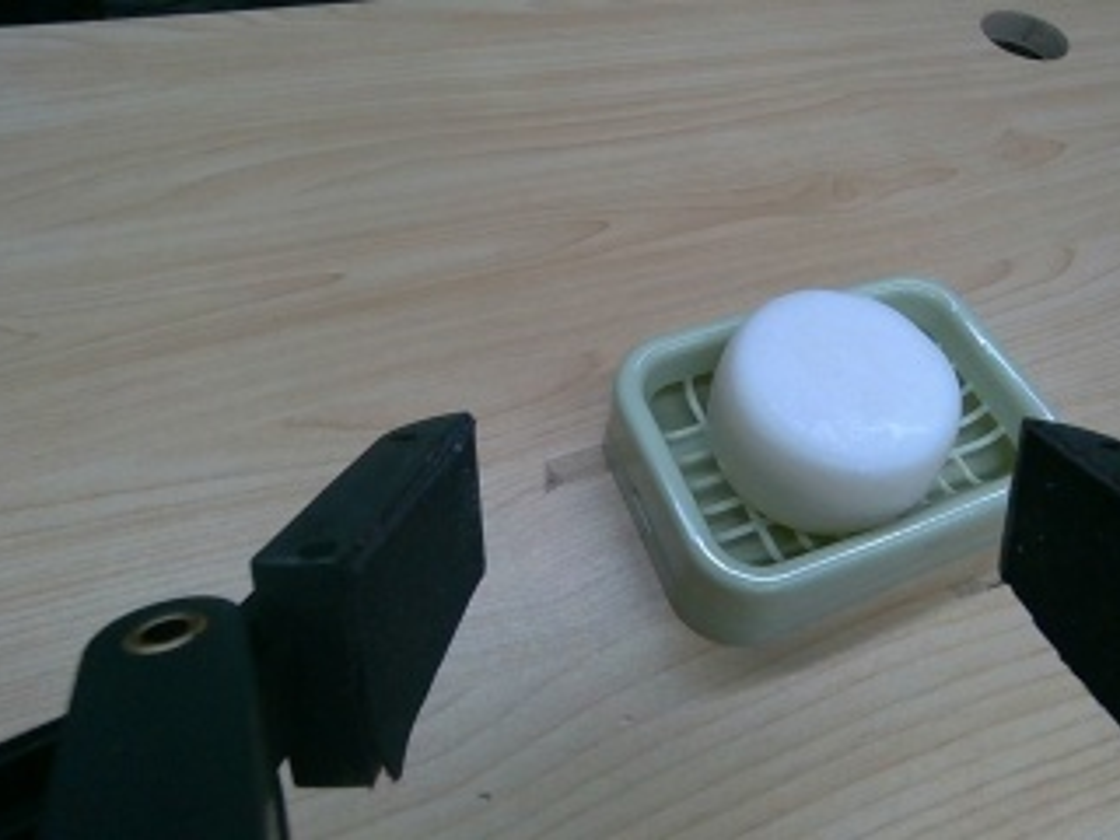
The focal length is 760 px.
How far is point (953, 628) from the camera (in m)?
0.218
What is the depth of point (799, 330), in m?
0.204
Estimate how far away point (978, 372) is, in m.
0.238
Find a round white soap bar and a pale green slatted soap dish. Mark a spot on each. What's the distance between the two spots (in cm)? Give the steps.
Round white soap bar: pixel (834, 397), depth ≈ 19.3 cm
Pale green slatted soap dish: pixel (754, 575), depth ≈ 18.4 cm
Gap across the image ≈ 4.9 cm
Depth gap = 19.3 - 18.4 = 0.9 cm
Straight-line distance = √(gap across the image² + depth gap²) = √(4.9² + 0.9²) = 5.0 cm
